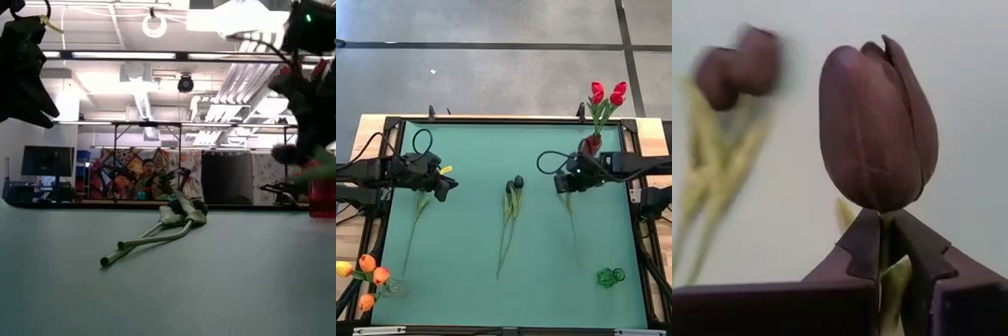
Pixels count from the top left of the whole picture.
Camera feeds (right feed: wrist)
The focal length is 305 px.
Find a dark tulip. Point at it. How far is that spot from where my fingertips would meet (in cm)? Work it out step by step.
Where the fingertips would meet: pixel (891, 219), depth ~ 10.9 cm
Dark tulip: pixel (878, 131), depth ~ 7.6 cm
Forward = object depth - fingertip depth = 7.6 - 10.9 = -3.3 cm
Right of the fingertips ~ -0.6 cm
Down from the fingertips ~ -2.8 cm
Total distance = sqrt(forward**2 + right**2 + down**2) = sqrt((-3.3)**2 + (-0.6)**2 + (-2.8)**2) = 4.4 cm
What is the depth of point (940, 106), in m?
0.177
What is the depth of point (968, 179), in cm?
17.3
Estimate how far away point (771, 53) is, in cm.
20.9
